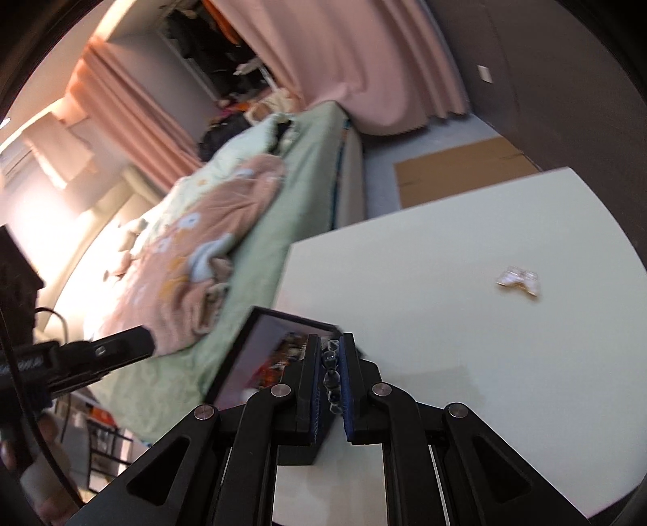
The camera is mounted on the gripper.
Comparing the point at 441,337 with the point at 229,134, the object at greater depth is the point at 229,134.
The distance from the camera to the point at 444,267 is 22.4 centimetres.
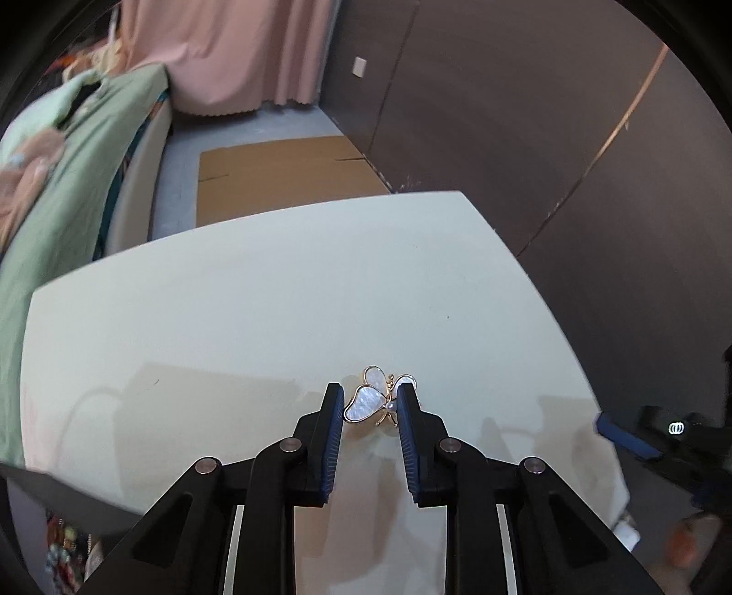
Comparing the point at 385,372 with the point at 294,240, the object at greater depth is the point at 294,240.
The distance from the camera to the point at 484,117 is 50.7 centimetres.
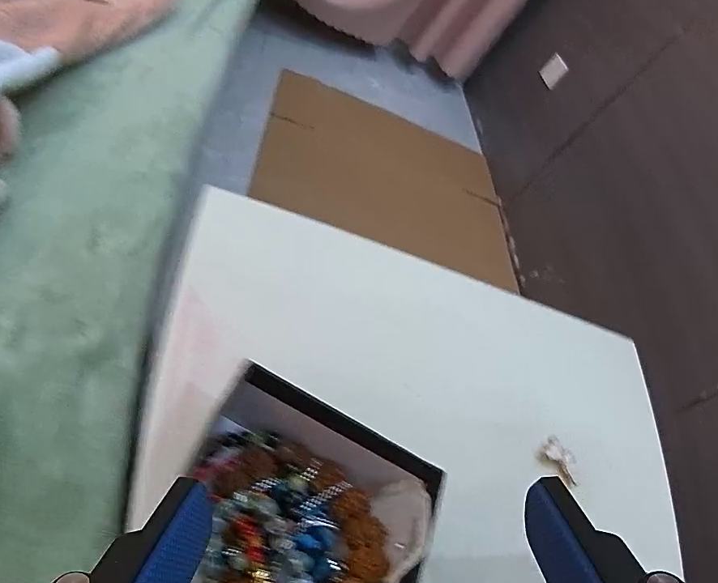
Comparing the point at 300,112 with the point at 408,497, the object at greater depth is the point at 300,112.
The distance from the camera to the point at 455,117 is 157.7 centimetres.
